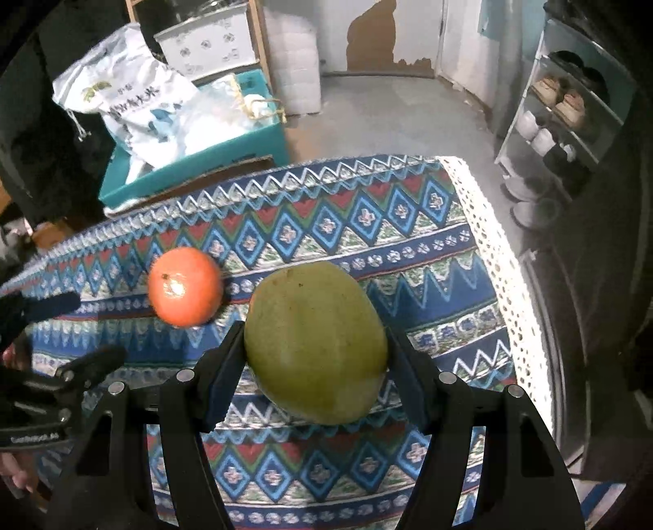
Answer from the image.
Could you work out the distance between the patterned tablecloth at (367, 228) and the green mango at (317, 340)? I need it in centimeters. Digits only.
15.3
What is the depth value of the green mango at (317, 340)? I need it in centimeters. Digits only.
8.7
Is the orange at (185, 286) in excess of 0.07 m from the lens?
yes
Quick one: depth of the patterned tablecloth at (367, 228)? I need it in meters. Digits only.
0.220
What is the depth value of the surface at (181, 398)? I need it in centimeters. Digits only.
6.1
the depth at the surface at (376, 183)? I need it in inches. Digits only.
8.8
